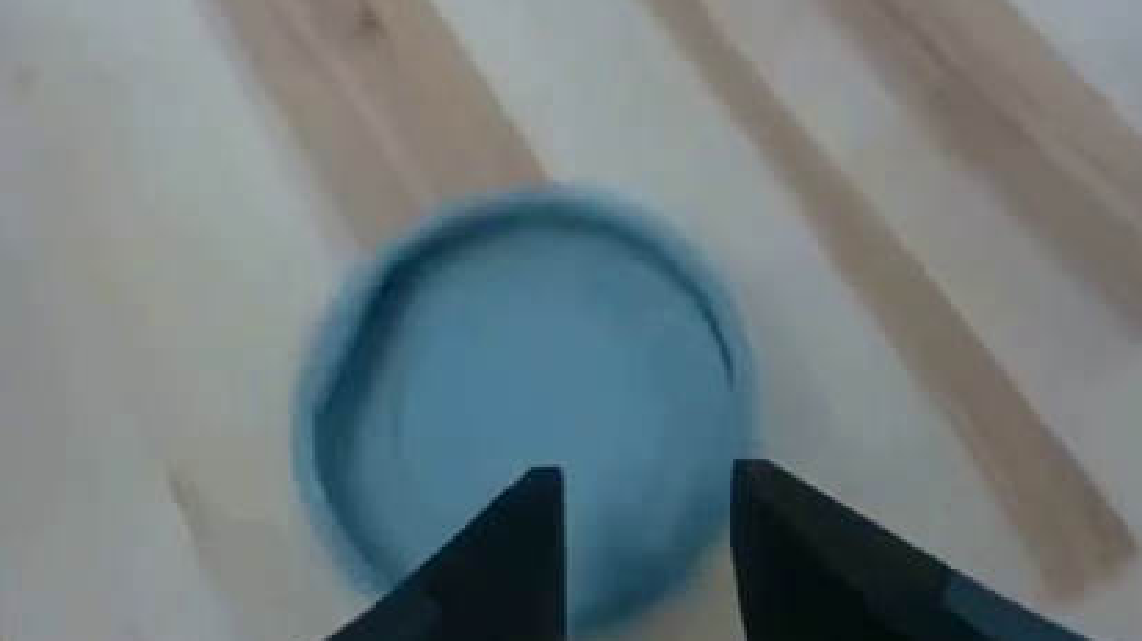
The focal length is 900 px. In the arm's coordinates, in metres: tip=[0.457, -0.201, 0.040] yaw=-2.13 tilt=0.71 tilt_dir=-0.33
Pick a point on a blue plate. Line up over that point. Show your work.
Blue plate: pixel (518, 415)
Going straight down, the gripper lands at: (655, 518)
Error right in the picture ≈ -0.019 m
Error up in the picture ≈ 0.015 m
Picture right, in the arm's axes = (cos(yaw), sin(yaw)) = (cos(-2.13), sin(-2.13)) = (-0.531, -0.848)
Picture up, in the arm's axes = (-sin(yaw), cos(yaw)) = (0.848, -0.531)
Move = error right × picture right + error up × picture up = -0.019 × (-0.531, -0.848) + 0.015 × (0.848, -0.531) = (0.023, 0.008) m
Goal = tip + move = (0.457, -0.201) + (0.023, 0.008) = (0.480, -0.193) m
Distance to move = √(0.023² + 0.008²) = 0.024 m
Already lined up (within 0.02 m)? 0.024 ≥ 0.02, so no
